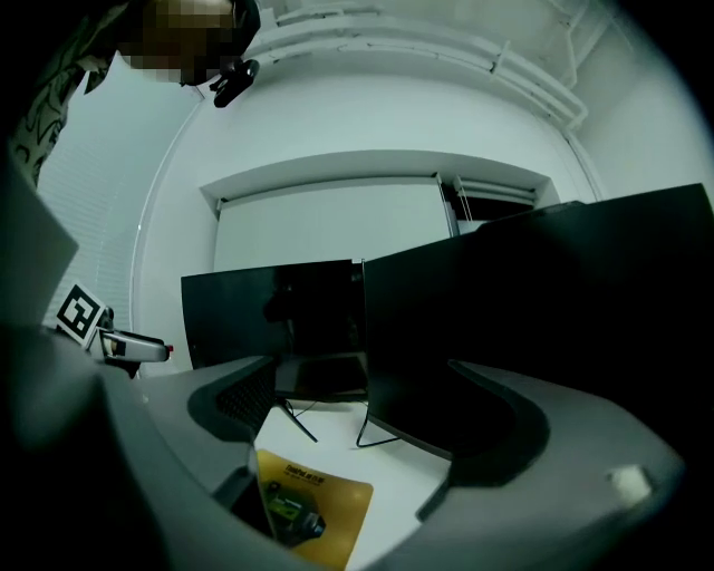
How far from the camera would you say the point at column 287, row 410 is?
approximately 41.2 centimetres
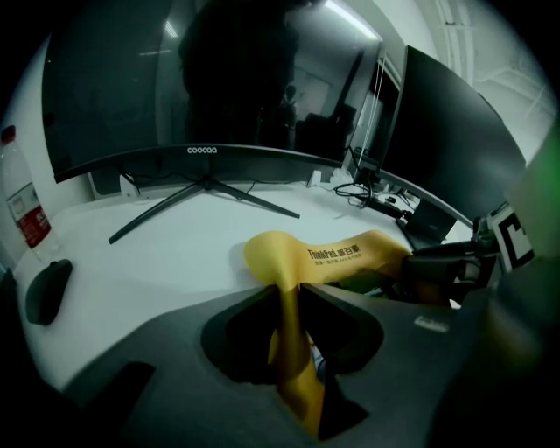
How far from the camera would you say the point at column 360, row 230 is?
approximately 26.0 centimetres
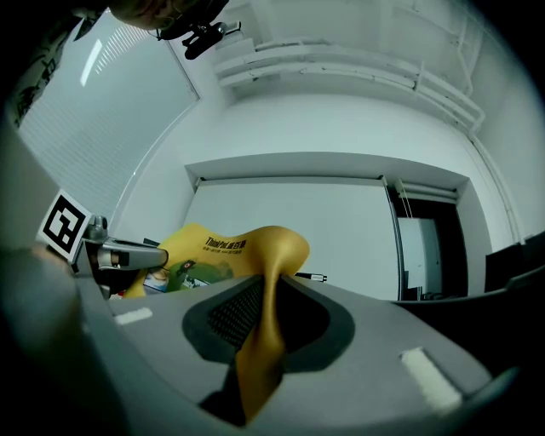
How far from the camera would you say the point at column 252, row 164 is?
approximately 70.2 centimetres
